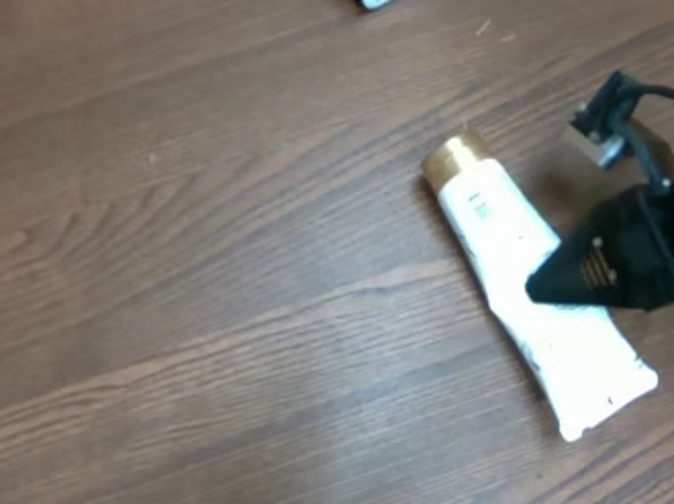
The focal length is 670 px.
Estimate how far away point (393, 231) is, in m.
0.50
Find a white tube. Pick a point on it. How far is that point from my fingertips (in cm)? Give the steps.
Where the fingertips would meet: pixel (318, 469), depth ~ 9.5 cm
White tube: pixel (583, 362), depth ~ 43.9 cm
Forward = object depth - fingertip depth = 43.9 - 9.5 = 34.4 cm
Right of the fingertips ~ 17.2 cm
Down from the fingertips ~ 5.1 cm
Distance = sqrt(forward**2 + right**2 + down**2) = sqrt(34.4**2 + 17.2**2 + 5.1**2) = 38.8 cm
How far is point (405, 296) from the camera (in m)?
0.48
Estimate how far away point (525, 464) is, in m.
0.45
